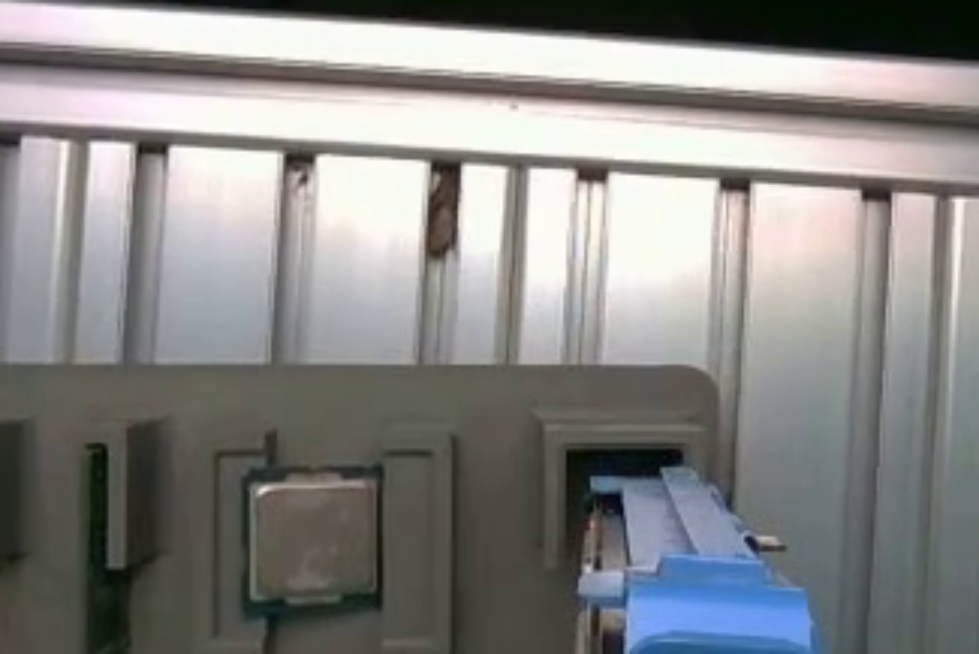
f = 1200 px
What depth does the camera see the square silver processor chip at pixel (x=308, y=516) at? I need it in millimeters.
306 mm.

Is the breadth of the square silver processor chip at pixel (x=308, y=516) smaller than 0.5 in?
No.

